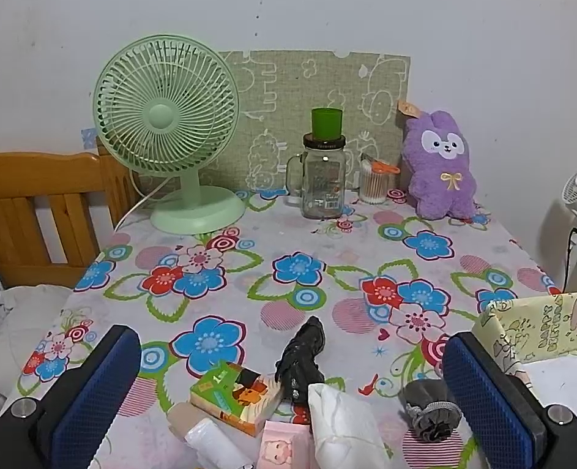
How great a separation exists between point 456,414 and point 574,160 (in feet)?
2.812

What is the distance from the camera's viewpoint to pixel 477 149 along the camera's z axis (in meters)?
0.755

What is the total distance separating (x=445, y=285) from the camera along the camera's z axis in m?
0.489

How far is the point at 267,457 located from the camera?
0.896ft

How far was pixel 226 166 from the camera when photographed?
0.765 m

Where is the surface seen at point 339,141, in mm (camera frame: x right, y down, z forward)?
(86, -154, 611)

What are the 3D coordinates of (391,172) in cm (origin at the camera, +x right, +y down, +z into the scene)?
(19.0, -11.4, 67.0)

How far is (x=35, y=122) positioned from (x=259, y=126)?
518 mm

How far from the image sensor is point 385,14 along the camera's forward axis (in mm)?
622

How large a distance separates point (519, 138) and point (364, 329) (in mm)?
645

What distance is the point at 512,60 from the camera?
0.656 meters

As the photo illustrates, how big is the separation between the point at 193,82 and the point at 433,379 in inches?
17.94

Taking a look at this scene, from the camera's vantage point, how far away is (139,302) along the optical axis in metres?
0.462

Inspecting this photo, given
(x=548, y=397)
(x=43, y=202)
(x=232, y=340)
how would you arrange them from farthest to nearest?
(x=43, y=202) > (x=232, y=340) > (x=548, y=397)

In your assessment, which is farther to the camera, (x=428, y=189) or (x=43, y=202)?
(x=43, y=202)

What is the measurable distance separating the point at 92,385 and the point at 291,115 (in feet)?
2.291

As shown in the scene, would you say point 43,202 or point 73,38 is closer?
point 73,38

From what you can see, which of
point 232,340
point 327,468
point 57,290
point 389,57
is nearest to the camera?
point 327,468

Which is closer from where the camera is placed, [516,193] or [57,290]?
[57,290]

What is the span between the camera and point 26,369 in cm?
33.9

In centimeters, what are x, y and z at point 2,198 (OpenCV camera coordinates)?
(-70.4, -8.2, 73.0)

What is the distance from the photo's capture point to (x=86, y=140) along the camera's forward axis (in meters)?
0.714

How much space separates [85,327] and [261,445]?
0.268 m
